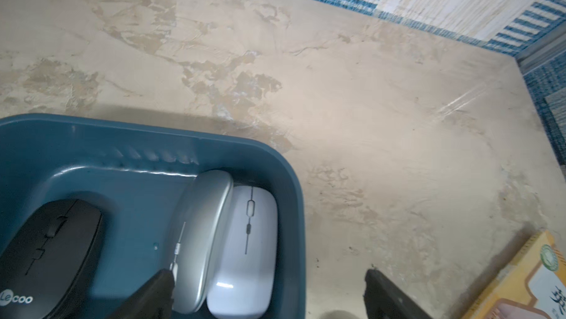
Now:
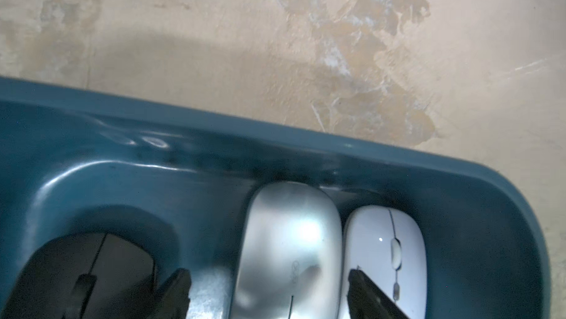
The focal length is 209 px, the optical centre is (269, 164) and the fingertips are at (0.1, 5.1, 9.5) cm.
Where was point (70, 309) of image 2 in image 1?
[50, 230]
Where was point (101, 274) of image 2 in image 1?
[70, 216]
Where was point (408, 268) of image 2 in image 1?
[259, 216]
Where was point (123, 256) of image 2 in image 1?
[84, 209]
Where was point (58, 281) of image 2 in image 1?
[47, 218]
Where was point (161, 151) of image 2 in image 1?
[115, 158]
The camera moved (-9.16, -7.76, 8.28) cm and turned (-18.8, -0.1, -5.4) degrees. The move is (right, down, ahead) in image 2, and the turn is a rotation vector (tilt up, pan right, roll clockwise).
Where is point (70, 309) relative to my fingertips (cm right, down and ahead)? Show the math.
In image 1: (50, 230)
Lens distortion: small
Without the rotation = (50, 230) rotated by (18.8, 0.1, 5.4) degrees = (56, 139)
Disparity in y = 139 - 309 = -170 px
Pixels from centre = 139 - 164 = -25 px
Depth = (focal length * move down - pixels from centre * move ahead) / disparity = (209 * (-7.76) - (-25) * 8.28) / (-170) = (-1621.84 - (-207)) / (-170) = -1414.84 / (-170) = 8.3 cm
Right of the camera ≈ -8.0 cm
Down from the camera ≈ 5.4 cm
Offset = (right, down, depth) - fingertips = (-8.0, 5.4, 8.3) - (0.1, 5.1, 9.5) = (-8.1, 0.3, -1.2) cm
Is that point where the fingertips would close? no
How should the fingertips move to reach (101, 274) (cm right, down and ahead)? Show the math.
In image 1: (70, 216)
Lens distortion: small
Without the rotation = (70, 216) rotated by (18.8, 0.1, 5.4) degrees = (72, 128)
Disparity in y = 128 - 274 = -146 px
Pixels from centre = 128 - 164 = -36 px
Depth = (focal length * move down - pixels from centre * move ahead) / disparity = (209 * (-7.76) - (-36) * 8.28) / (-146) = (-1621.84 - (-298.08)) / (-146) = -1323.76 / (-146) = 9.1 cm
Right of the camera ≈ -7.3 cm
Down from the camera ≈ 4.5 cm
Offset = (right, down, depth) - fingertips = (-7.3, 4.5, 9.1) - (0.1, 5.1, 9.5) = (-7.4, -0.6, -0.4) cm
Is that point where the fingertips would close? no
